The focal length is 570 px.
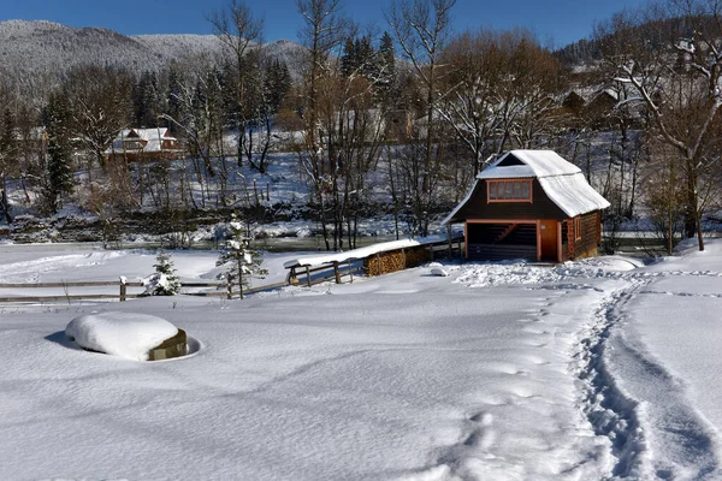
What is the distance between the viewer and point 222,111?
64.5 m

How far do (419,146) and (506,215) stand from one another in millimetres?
23277

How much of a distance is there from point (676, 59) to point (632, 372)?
38.6 metres

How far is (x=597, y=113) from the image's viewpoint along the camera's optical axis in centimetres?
4766

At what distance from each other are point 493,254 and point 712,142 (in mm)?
12248

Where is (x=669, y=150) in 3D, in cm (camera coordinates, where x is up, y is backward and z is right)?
(652, -4166, 2244)

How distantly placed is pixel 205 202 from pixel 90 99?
23617mm

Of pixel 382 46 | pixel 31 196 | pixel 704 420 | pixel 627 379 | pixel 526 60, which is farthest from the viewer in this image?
pixel 382 46

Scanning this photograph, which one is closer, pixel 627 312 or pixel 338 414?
pixel 338 414

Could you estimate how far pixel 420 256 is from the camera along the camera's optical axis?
26.9m

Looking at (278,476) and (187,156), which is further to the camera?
(187,156)

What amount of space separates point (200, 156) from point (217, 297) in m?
41.4

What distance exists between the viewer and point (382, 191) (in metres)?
52.8

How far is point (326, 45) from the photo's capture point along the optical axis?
3344 centimetres

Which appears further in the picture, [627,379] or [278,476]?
[627,379]

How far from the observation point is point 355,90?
37906mm

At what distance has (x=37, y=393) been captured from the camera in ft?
19.6

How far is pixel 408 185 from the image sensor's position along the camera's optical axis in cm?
5016

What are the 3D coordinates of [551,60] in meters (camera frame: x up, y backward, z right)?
(14.14, -45.03, 14.99)

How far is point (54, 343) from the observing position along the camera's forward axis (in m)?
7.57

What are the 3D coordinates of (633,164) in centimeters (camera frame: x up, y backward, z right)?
(653, -4900, 2331)

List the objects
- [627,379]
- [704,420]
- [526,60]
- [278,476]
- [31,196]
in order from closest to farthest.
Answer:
[278,476] < [704,420] < [627,379] < [526,60] < [31,196]

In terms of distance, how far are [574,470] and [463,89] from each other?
33855 mm
